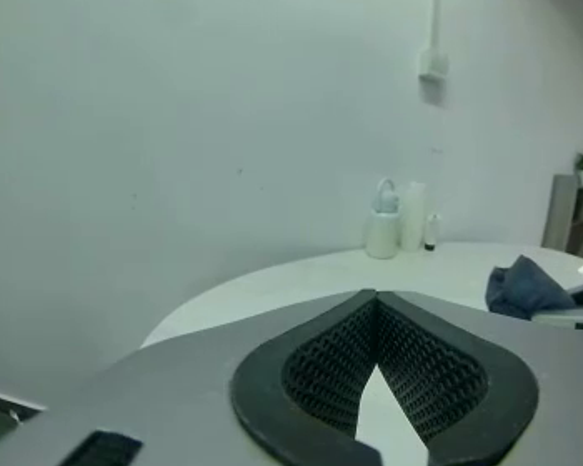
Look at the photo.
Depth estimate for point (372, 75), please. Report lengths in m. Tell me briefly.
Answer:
Measured from the camera, point (372, 75) is 0.555 metres away.
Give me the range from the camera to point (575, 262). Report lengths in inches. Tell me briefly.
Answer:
Along the camera's viewing axis, point (575, 262) is 19.9 inches out.
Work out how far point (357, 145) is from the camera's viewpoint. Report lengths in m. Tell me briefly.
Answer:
Point (357, 145) is at a depth of 0.618 metres.
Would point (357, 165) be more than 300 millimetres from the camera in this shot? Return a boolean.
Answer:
true
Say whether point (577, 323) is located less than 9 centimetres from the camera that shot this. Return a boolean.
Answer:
false
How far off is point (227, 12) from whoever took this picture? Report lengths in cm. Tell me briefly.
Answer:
The distance between the lens and point (227, 12) is 45.3 centimetres.
